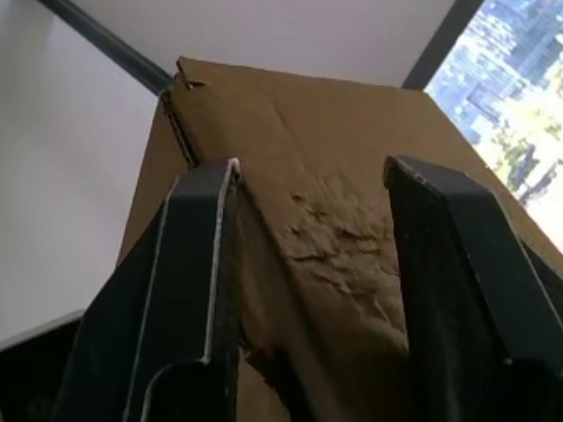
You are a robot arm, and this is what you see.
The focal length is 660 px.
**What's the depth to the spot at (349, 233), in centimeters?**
It's roughly 10.5 centimeters from the lens.

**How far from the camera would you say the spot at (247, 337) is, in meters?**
I'd estimate 0.100 meters.

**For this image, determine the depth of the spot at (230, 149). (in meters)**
Its depth is about 0.112 meters.

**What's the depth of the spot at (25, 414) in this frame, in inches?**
7.9 inches.

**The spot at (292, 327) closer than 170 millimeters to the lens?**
yes

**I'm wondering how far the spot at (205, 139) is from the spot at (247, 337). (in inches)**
Approximately 1.4 inches.

